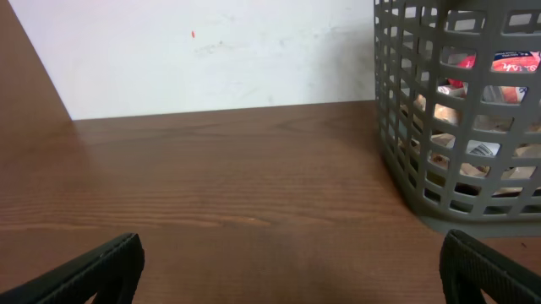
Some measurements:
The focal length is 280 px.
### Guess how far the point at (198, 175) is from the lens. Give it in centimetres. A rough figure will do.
around 43 cm

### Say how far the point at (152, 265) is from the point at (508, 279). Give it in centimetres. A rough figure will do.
around 31 cm

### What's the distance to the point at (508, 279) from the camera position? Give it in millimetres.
around 62 mm

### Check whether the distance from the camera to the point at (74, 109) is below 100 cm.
yes

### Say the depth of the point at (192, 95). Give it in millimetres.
around 626 mm

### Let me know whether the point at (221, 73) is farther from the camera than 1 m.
no

